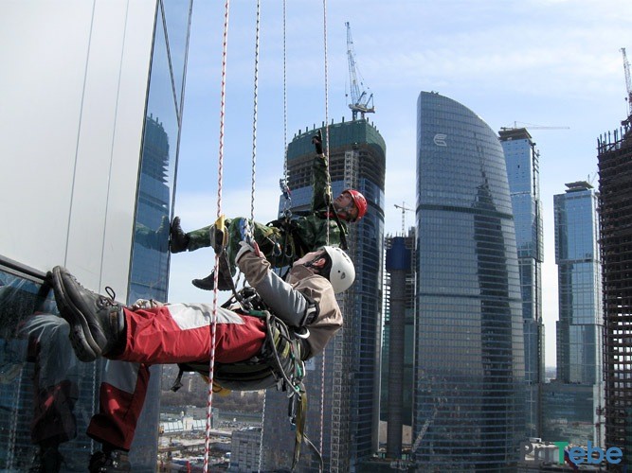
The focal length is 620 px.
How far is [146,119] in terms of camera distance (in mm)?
3604

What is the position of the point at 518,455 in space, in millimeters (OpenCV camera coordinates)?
(19561, 21160, 59844)

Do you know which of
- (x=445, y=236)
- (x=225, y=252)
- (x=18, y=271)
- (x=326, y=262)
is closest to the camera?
(x=18, y=271)

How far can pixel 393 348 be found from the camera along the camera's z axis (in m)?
71.4

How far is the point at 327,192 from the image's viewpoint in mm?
4770

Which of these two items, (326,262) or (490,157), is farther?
(490,157)

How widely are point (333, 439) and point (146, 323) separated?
5698 centimetres

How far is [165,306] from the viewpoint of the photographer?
234 cm

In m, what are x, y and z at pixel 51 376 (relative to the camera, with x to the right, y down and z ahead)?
(-0.90, 0.48, 2.12)

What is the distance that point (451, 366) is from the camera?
5881 centimetres

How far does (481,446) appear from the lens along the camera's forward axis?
2261 inches

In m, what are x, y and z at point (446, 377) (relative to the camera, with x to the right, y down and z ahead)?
(12.34, 13.37, 58.56)

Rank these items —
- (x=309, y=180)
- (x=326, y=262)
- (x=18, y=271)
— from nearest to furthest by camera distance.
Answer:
(x=18, y=271) < (x=326, y=262) < (x=309, y=180)

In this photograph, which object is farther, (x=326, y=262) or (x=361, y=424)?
(x=361, y=424)

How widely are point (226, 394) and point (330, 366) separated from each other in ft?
181

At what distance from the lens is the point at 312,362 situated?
51.7 meters

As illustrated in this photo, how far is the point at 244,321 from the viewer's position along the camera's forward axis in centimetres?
259

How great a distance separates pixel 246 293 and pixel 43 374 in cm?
116

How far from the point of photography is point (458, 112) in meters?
66.4

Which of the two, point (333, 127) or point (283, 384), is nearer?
point (283, 384)

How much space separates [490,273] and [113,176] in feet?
197

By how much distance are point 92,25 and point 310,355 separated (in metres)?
1.83

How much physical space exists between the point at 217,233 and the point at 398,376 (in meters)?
70.9
